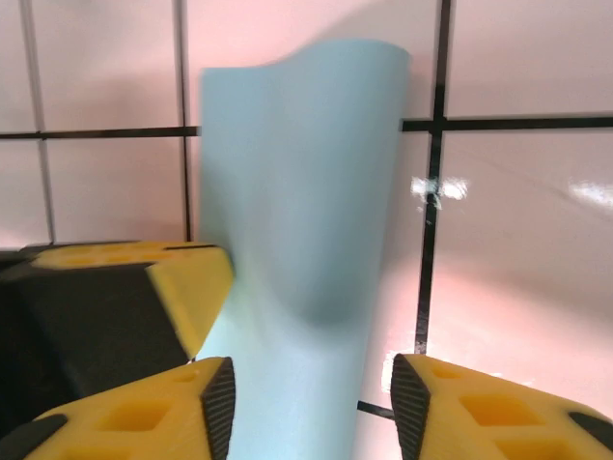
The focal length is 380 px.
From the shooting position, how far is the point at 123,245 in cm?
15.1

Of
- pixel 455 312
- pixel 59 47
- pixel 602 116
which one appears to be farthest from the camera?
pixel 59 47

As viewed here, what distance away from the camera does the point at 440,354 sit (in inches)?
4.92

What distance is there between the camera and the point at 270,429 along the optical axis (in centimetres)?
16.2

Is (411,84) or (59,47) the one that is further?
(59,47)

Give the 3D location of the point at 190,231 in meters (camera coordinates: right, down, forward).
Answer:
(-0.050, 0.001, 0.164)

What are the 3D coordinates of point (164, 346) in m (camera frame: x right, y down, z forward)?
(-0.046, 0.037, 0.121)

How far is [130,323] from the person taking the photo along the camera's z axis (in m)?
0.12

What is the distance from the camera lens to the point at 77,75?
18.0 cm

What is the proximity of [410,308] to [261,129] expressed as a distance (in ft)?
0.27

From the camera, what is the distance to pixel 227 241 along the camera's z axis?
0.16 metres

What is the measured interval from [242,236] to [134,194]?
0.06 metres

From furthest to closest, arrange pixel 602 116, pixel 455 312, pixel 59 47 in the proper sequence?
pixel 59 47 → pixel 455 312 → pixel 602 116

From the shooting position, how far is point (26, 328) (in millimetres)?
104

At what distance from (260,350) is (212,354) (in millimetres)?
27

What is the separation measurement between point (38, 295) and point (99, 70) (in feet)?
0.38

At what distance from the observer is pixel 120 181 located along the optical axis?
179 mm

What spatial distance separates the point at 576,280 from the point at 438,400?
0.07 metres

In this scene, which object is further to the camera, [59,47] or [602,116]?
[59,47]

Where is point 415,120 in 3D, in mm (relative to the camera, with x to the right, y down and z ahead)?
(34, -34, 117)

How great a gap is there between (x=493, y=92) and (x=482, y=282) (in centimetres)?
5.6

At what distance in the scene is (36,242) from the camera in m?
0.22

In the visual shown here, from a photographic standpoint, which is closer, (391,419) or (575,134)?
(575,134)
